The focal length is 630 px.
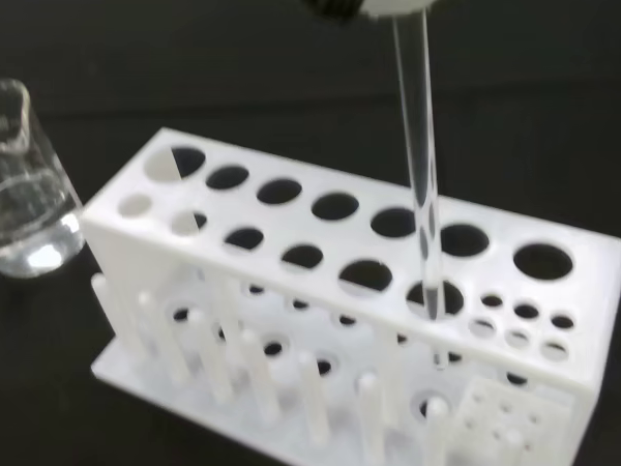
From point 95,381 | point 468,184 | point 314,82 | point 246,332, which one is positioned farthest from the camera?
point 314,82

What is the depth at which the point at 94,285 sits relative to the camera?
11.28 inches

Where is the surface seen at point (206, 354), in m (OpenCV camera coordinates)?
(-0.047, 0.055, 0.285)

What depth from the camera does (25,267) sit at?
0.386 meters

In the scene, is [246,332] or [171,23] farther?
[171,23]

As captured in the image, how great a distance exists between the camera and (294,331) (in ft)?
1.101

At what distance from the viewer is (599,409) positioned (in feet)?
0.969

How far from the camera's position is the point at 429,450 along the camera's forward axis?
24.6cm

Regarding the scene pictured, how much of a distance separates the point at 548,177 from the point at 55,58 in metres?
0.437

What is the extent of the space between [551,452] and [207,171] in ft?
0.641

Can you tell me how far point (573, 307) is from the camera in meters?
0.228

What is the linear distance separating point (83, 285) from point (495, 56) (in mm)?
353

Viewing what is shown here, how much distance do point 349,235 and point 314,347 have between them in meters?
0.087

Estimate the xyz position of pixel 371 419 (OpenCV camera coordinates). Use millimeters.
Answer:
(24, 74, 250)

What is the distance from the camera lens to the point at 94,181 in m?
0.449

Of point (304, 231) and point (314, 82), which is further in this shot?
point (314, 82)

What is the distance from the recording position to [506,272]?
242 mm

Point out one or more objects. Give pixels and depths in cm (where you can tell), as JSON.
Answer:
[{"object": "glass rod", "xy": [420, 178]}, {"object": "white test tube rack", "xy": [315, 293], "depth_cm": 24.5}]
